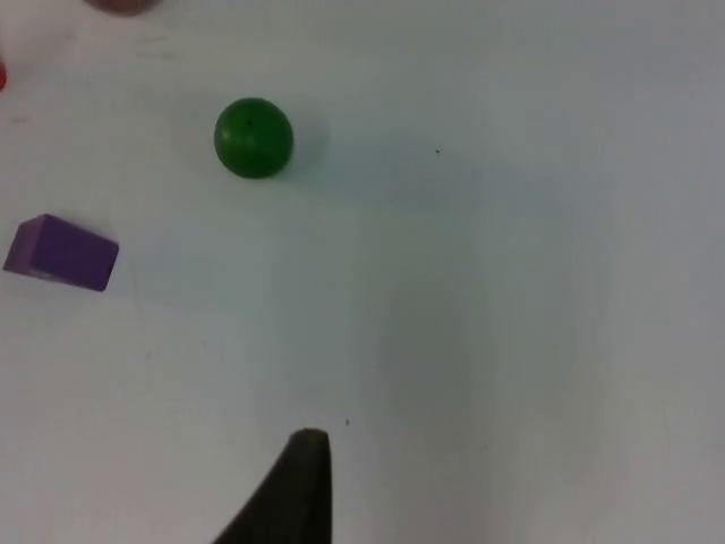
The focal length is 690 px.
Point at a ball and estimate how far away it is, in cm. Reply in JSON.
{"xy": [255, 136], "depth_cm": 37.9}
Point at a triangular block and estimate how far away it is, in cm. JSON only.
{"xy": [62, 255], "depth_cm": 36.9}
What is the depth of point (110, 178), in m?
0.408
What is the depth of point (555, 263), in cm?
39.5
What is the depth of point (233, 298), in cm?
38.6
